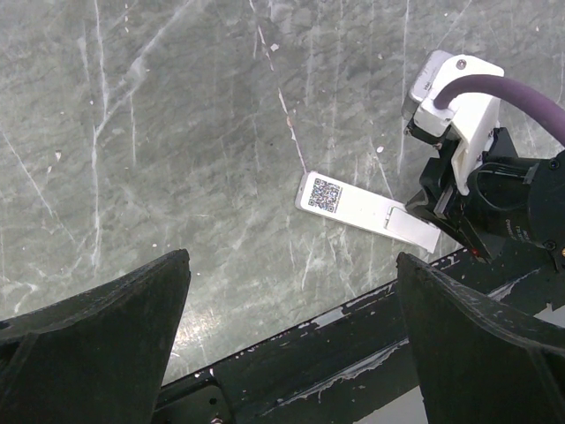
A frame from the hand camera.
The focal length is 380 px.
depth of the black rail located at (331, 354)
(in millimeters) Approximately 374 mm
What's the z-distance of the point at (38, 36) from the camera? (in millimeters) Approximately 306 mm
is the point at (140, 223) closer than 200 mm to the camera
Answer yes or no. No
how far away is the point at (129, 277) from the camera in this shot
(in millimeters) Approximately 113 mm
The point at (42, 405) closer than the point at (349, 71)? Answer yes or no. Yes
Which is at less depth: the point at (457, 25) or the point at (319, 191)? The point at (319, 191)
